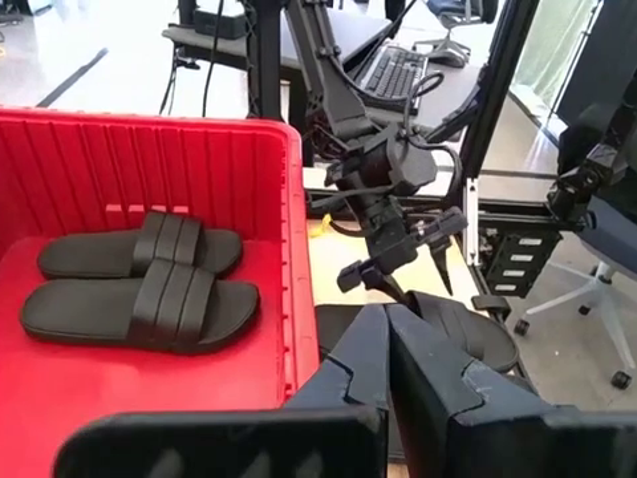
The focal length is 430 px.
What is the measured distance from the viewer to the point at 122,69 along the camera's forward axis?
2998 millimetres

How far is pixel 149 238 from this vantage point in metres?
0.595

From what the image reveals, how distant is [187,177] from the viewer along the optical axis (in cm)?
61.3

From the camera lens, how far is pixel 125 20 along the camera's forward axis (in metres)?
3.796

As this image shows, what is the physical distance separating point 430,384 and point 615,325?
191.6 centimetres

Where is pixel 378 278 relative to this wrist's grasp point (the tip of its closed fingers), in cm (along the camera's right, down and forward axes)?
(6.0, 3.0, 43.4)

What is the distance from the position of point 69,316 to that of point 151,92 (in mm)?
2579

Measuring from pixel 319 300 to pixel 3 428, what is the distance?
0.377 metres

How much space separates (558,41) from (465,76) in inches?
111.26

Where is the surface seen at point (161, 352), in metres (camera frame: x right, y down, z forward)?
(-0.187, 0.136, 0.523)

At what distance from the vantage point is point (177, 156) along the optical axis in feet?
1.945

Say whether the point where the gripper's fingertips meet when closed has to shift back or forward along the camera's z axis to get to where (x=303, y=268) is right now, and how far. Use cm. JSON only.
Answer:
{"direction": "forward", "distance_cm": 27.9}

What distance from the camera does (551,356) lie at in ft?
5.171

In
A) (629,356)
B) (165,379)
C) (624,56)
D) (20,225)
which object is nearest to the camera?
(165,379)

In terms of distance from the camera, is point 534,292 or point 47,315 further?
point 534,292

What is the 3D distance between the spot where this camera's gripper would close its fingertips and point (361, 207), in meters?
0.426

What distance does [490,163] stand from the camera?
107.83 inches

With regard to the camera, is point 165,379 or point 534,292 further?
point 534,292

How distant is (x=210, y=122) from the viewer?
57.7cm

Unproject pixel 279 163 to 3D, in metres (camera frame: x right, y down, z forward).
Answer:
(-0.052, -0.103, 0.595)

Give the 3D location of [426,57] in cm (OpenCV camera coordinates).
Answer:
(32.9, -54.9, 128.2)

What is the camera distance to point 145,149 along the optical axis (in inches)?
22.91

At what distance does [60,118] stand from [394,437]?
54.9cm

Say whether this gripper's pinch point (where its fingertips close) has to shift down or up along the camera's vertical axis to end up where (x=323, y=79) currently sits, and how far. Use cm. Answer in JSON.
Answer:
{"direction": "up", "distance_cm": 21.2}

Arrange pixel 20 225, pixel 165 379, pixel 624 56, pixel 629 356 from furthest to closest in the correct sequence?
pixel 624 56 > pixel 629 356 > pixel 20 225 > pixel 165 379
